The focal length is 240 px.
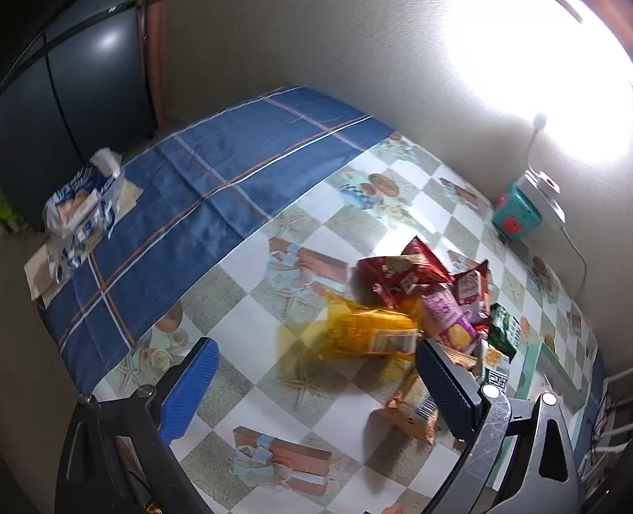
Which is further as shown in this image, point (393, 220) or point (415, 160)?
point (415, 160)

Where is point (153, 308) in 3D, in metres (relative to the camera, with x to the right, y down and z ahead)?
(-0.163, 0.037, 0.205)

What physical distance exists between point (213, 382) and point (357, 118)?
510 millimetres

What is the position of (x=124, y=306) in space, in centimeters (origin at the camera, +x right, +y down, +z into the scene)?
(-20.3, 3.6, 19.8)

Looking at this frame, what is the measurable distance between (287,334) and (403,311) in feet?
0.365

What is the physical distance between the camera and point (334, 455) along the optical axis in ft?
0.572

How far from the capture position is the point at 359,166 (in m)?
0.346

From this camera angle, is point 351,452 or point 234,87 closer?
point 351,452

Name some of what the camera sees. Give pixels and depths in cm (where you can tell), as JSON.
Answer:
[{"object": "dark cabinet", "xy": [59, 99]}, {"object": "blue plaid cloth", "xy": [206, 185], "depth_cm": 28.2}, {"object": "yellow packet", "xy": [370, 334], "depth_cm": 19.3}, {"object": "blue-and-white bag", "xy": [80, 201]}]

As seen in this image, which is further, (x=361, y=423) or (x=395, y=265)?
(x=395, y=265)

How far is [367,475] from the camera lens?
167 millimetres

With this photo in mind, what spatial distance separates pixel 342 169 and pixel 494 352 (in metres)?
0.321

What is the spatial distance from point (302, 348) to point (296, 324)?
0.078ft

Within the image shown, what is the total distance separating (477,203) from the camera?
37.6 cm

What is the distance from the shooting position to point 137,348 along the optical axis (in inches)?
7.22

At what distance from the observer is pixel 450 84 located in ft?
0.945

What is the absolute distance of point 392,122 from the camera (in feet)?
1.391

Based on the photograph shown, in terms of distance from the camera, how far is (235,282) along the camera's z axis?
23.3 centimetres
